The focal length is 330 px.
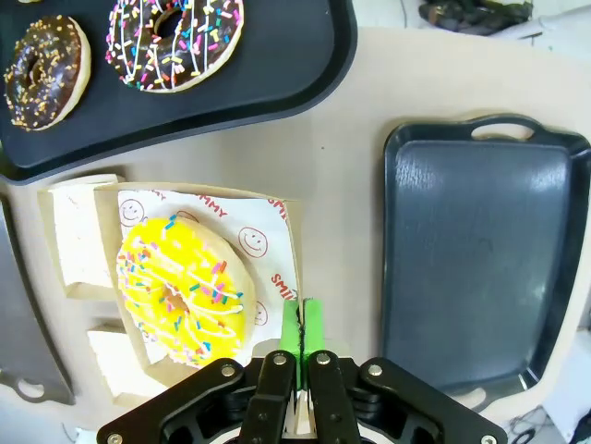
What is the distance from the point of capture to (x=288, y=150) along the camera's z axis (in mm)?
329

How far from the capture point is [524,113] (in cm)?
30.8

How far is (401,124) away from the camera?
29.1cm

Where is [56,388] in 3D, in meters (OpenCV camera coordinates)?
(-0.436, 0.287, 0.448)

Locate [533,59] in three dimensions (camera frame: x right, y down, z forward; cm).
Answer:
(27.9, -20.2, 28.7)

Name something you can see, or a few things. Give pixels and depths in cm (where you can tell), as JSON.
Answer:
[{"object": "crumb-topped chocolate donut", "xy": [45, 56]}, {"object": "sprinkled dark donut", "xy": [174, 38]}, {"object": "yellow-iced donut", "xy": [184, 289], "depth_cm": 15.1}]

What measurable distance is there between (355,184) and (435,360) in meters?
0.262

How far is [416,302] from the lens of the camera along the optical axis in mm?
374

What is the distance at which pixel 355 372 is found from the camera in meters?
0.100

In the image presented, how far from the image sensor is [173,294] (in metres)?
0.161

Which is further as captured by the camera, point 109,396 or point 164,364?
point 109,396

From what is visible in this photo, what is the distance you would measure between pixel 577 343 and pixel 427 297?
0.356 metres

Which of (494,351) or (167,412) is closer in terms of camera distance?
(167,412)

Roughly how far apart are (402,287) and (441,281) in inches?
1.96

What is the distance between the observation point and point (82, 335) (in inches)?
16.14

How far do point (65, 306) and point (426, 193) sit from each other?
1.636ft

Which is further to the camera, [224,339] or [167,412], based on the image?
[224,339]

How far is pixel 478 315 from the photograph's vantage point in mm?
381
